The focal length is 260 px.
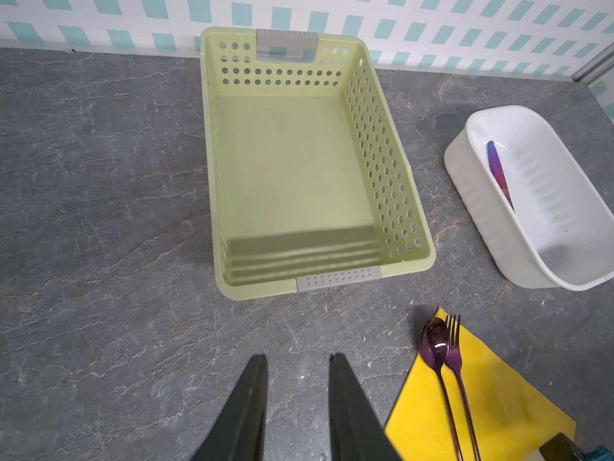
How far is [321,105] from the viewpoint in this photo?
39.5 cm

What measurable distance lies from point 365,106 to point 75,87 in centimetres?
38.3

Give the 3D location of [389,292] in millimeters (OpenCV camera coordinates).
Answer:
(102, 71, 327)

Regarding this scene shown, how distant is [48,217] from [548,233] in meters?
0.662

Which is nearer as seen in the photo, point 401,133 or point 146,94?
point 146,94

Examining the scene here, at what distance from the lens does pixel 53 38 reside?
0.353 meters

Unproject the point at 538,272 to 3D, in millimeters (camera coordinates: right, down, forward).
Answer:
(279, 47, 323)

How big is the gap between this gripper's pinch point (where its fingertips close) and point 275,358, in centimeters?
19.7

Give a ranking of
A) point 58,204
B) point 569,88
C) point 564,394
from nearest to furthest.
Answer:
point 58,204, point 564,394, point 569,88

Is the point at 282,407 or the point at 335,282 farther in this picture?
the point at 282,407

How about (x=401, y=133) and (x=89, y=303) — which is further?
(x=401, y=133)

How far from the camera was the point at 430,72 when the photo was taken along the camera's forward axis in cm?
48.5

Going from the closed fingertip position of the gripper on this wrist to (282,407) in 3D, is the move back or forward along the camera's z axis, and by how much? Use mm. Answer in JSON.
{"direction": "forward", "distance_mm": 166}

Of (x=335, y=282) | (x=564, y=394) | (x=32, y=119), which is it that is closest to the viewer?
(x=335, y=282)

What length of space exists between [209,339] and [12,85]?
38.7 cm

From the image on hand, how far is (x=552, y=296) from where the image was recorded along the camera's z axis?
38.1 cm

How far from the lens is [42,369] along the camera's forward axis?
9.00 inches

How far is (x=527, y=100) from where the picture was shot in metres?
0.524

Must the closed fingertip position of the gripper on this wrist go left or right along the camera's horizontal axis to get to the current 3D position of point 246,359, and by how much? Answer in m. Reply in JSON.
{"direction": "left", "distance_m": 0.059}

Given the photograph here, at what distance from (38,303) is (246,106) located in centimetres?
31.6

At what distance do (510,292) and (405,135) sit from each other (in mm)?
260

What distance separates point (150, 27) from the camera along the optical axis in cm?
36.7

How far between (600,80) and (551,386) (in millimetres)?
678

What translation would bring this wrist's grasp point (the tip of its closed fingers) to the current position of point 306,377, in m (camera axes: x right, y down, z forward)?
(0.003, 0.096, 0.180)

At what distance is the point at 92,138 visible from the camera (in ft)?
0.999

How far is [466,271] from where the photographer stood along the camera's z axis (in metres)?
0.362

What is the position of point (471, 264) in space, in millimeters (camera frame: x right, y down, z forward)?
(227, 43, 368)
